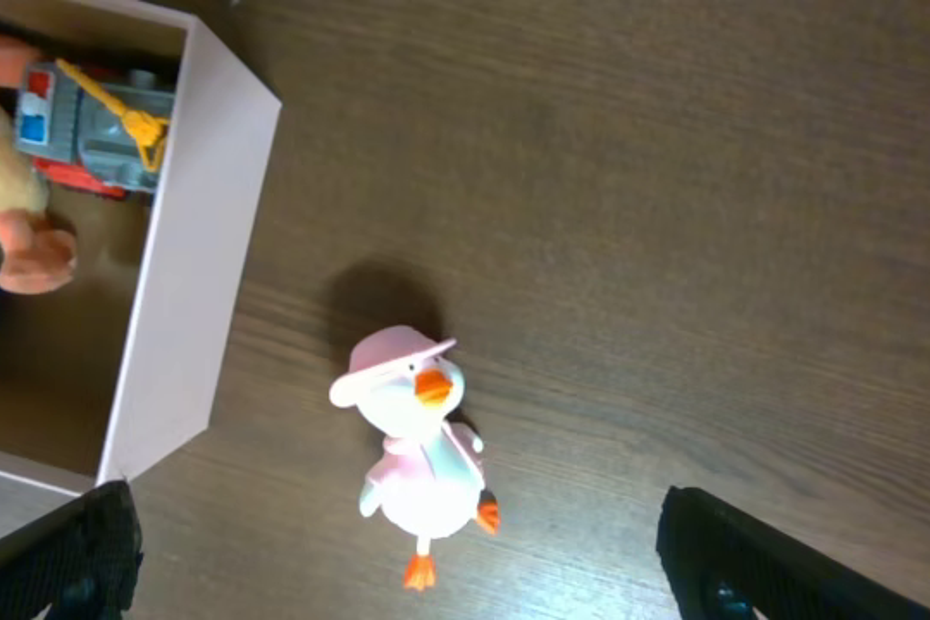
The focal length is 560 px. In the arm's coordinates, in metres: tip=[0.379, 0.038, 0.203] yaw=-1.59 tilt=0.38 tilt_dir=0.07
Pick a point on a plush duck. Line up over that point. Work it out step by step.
Plush duck: at (402, 384)
Going straight down, the gripper lands at: (421, 367)
Gap right in the picture ≈ -0.009 m
Gap up in the picture ≈ -0.007 m
Picture right, in the arm's axes = (cos(yaw), sin(yaw)) = (cos(-1.59), sin(-1.59)) = (-0.019, -1.000)
Picture up, in the arm's axes = (-sin(yaw), cos(yaw)) = (1.000, -0.019)
Move = gap right * picture right + gap up * picture up = -0.009 * (-0.019, -1.000) + (-0.007) * (1.000, -0.019) = (-0.007, 0.009) m
Target = tip + move = (0.379, 0.038) + (-0.007, 0.009) = (0.372, 0.047) m
Distance to move = sqrt((-0.007)^2 + 0.009^2) = 0.011 m
Lined up to begin with (within 0.02 m)? 0.011 < 0.02, so yes
